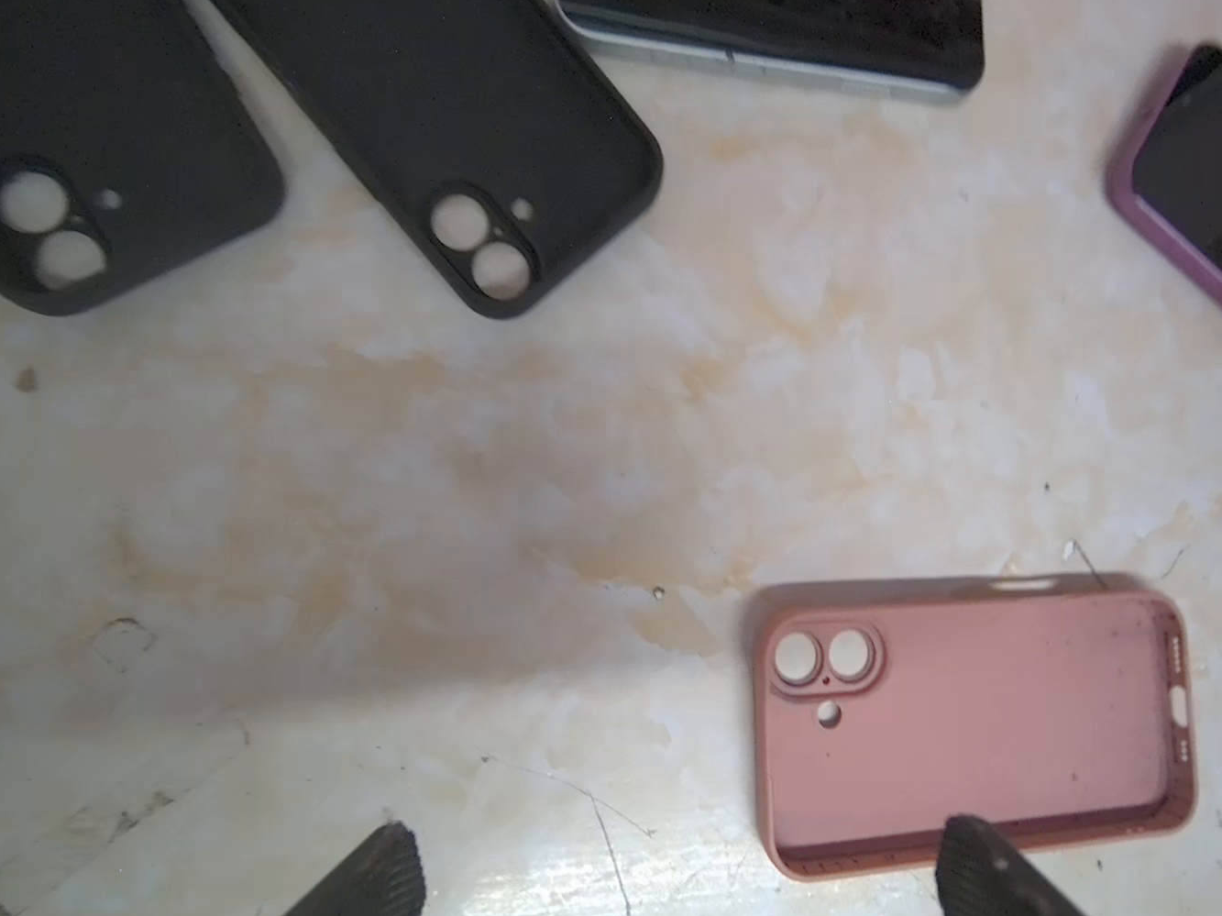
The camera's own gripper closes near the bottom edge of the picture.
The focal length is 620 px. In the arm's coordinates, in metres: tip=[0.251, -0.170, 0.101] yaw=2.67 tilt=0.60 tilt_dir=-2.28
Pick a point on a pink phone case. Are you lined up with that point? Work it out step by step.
Pink phone case: at (966, 741)
Where the gripper would land if lowered straight down: (619, 736)
Gap right in the image ≈ 0.112 m
Gap up in the image ≈ -0.006 m
Image right, in the arm's axes = (cos(yaw), sin(yaw)) = (cos(2.67), sin(2.67)) = (-0.891, 0.454)
Image up, in the arm's axes = (-sin(yaw), cos(yaw)) = (-0.454, -0.891)
Move = gap right × image right + gap up × image up = 0.112 × (-0.891, 0.454) + (-0.006) × (-0.454, -0.891) = (-0.097, 0.056) m
New position = tip + move = (0.251, -0.170) + (-0.097, 0.056) = (0.154, -0.114) m
Distance to move = √((-0.097)² + 0.056²) = 0.112 m
Lined up (within 0.02 m)? 0.112 ≥ 0.02, so no
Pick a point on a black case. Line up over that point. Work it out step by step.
Black case: at (450, 132)
Where the gripper would land if lowered straight down: (619, 736)
Gap right in the image ≈ -0.052 m
Gap up in the image ≈ 0.166 m
Image right, in the arm's axes = (cos(yaw), sin(yaw)) = (cos(2.67), sin(2.67)) = (-0.891, 0.454)
Image up, in the arm's axes = (-sin(yaw), cos(yaw)) = (-0.454, -0.891)
Move = gap right × image right + gap up × image up = -0.052 × (-0.891, 0.454) + 0.166 × (-0.454, -0.891) = (-0.029, -0.172) m
New position = tip + move = (0.251, -0.170) + (-0.029, -0.172) = (0.222, -0.342) m
Distance to move = √((-0.029)² + (-0.172)²) = 0.174 m
Lined up to begin with (within 0.02 m)? 0.174 ≥ 0.02, so no
